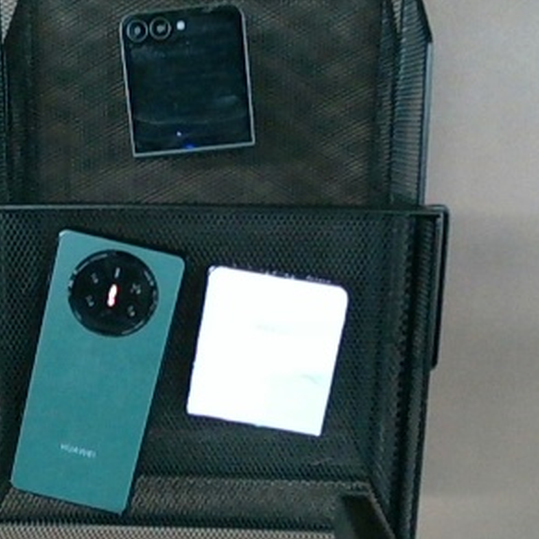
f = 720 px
1. Would cropping away the right half of this picture keep the black phone near (x=187, y=82) in view?
yes
2. After swapping the white-pink phone near (x=270, y=349) with the green phone near (x=100, y=371), is the white-pink phone near (x=270, y=349) on the right or left side of the green phone near (x=100, y=371), as seen by the camera?
left
3. Dragging the black phone near (x=187, y=82) to the right in the image: toward the centre or away from the centre?
toward the centre
4. Would a robot be mistaken if it reported that the green phone near (x=100, y=371) appears right of the white-pink phone near (x=270, y=349) in the camera image?
yes
5. If detections are sorted by top-left-origin y in ascending order, which comes first, the white-pink phone near (x=270, y=349) or the black phone near (x=187, y=82)?
the black phone
